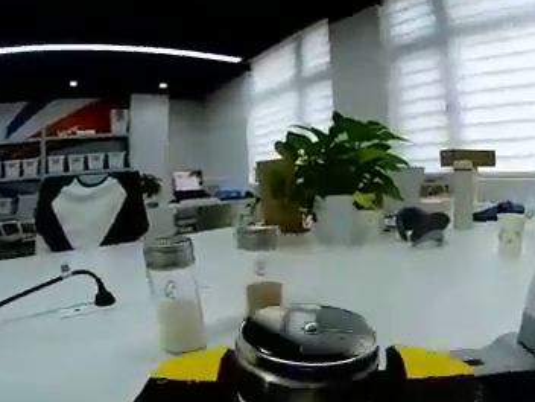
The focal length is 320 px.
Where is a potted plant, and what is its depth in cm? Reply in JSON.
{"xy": [345, 162], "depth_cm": 84.5}
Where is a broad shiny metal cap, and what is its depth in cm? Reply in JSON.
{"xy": [167, 253], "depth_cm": 28.6}
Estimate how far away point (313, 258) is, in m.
0.72
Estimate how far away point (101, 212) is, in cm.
96.3
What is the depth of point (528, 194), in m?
1.76
